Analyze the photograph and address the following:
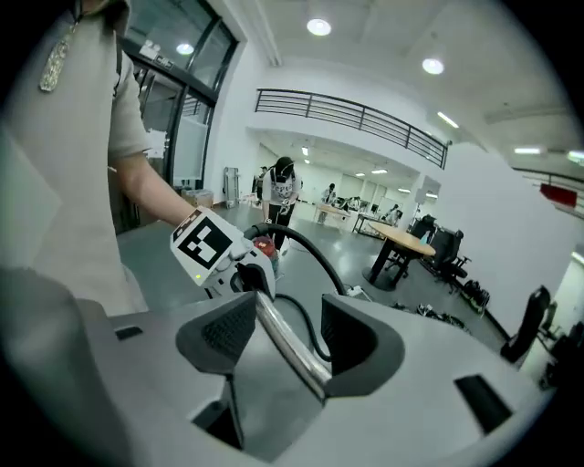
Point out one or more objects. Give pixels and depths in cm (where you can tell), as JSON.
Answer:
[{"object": "hose", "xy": [318, 256]}, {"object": "vacuum", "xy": [265, 245], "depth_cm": 127.9}, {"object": "tube", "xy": [297, 357]}]

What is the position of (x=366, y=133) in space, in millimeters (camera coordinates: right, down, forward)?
(2124, -2598, 3020)

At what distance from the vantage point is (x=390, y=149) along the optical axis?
300.7 centimetres

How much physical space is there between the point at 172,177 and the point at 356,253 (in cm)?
388.1

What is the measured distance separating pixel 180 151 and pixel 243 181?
238.8 cm

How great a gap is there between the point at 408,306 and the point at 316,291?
1.292 m

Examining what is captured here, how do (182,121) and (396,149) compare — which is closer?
(182,121)

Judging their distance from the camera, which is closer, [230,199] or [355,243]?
[355,243]

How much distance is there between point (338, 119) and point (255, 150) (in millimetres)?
2944

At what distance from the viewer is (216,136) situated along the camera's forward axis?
257.6cm

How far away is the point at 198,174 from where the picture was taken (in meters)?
2.833

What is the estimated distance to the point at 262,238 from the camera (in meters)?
1.354

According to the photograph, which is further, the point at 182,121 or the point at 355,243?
the point at 355,243

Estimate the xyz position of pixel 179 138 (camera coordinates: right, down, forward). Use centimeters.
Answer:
(-209.5, -174.9, 194.9)

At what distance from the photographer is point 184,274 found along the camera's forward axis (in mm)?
1209

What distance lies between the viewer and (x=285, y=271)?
1.670 meters

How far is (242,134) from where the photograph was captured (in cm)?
341.8

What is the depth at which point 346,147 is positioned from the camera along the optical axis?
3519mm
